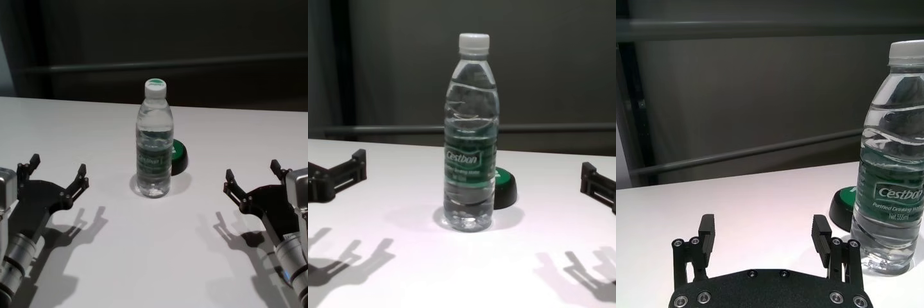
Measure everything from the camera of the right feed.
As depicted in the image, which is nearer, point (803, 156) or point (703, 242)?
point (703, 242)

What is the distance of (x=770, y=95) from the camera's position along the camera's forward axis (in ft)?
3.143

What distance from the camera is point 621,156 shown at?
0.493m

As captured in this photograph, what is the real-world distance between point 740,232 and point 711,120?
2.103 feet

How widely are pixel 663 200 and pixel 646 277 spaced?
0.172m

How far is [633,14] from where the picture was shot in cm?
69.0

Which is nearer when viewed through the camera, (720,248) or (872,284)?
(872,284)

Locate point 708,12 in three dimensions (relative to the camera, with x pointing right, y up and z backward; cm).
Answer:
(-19.3, 44.2, -76.7)

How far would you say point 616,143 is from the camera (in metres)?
0.481

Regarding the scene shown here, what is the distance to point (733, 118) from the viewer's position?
93.1 centimetres

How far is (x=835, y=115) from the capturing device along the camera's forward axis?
1.104 m

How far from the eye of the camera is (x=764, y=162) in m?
1.063

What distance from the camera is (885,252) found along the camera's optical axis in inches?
10.22

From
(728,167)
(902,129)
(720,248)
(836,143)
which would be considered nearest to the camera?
(902,129)

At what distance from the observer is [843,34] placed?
811 mm

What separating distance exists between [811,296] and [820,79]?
3.274 feet

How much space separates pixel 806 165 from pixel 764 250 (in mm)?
872

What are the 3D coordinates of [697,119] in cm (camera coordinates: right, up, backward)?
(-26.1, 12.5, -88.3)

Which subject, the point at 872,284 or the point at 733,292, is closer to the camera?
the point at 733,292

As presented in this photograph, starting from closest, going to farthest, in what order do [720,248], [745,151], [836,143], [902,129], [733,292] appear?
[733,292]
[902,129]
[720,248]
[745,151]
[836,143]

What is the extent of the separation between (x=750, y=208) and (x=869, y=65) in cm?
93.7

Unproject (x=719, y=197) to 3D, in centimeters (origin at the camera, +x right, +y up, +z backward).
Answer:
(-8.6, -7.3, -42.1)

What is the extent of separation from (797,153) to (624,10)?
31.20 inches
